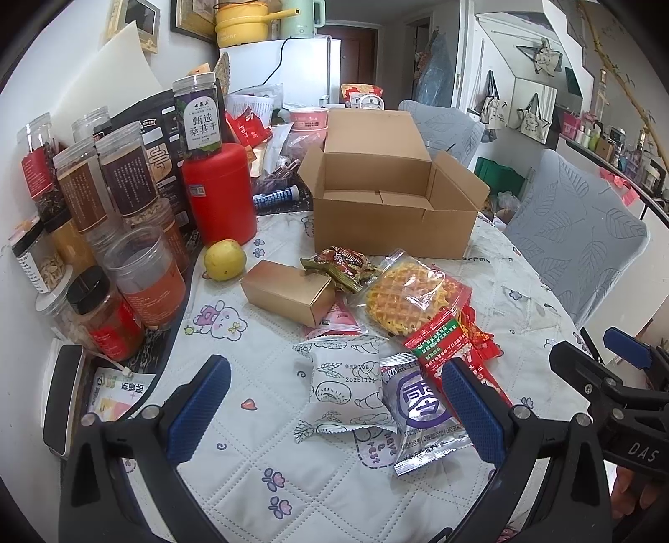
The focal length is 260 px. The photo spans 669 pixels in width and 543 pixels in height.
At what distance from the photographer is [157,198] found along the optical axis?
249mm

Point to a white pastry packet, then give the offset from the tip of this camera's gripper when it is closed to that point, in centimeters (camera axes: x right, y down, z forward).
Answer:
(345, 389), offset (1.0, 4.8, 5.7)

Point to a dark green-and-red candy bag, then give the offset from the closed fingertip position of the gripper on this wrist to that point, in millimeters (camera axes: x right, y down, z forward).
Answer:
(341, 265), offset (9, -53, 149)

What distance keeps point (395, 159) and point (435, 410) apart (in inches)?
18.67

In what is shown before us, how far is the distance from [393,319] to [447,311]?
5.6cm

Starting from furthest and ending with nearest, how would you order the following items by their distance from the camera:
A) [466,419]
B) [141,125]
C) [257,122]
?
[257,122] → [141,125] → [466,419]

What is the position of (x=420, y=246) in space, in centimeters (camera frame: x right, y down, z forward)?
(12.5, -5.2, 35.2)

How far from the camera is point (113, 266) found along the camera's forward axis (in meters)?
0.208

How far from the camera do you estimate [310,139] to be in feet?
1.455

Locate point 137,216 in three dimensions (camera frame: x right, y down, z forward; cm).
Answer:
(-23.1, -7.8, 23.1)

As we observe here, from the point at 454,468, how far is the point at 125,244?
1.391 ft

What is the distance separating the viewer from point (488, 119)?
1.461m

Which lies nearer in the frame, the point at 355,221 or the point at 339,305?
the point at 339,305

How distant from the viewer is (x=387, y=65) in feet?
8.180

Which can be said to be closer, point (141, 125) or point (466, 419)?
point (466, 419)

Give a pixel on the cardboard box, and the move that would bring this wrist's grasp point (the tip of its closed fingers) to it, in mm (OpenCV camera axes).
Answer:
(393, 217), offset (78, -118, 187)

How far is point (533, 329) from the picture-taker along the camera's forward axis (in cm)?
27.1

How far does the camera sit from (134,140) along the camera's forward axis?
0.181 metres

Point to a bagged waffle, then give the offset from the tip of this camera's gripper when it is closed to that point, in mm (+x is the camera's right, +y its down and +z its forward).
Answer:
(402, 299), offset (72, -18, 130)

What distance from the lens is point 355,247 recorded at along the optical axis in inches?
14.13

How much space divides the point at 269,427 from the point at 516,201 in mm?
2220

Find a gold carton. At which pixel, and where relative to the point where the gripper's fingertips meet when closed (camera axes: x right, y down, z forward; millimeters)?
(289, 293), offset (-45, -24, 128)

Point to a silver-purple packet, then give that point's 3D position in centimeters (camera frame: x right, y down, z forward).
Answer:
(420, 412), at (6.6, 9.7, 16.8)
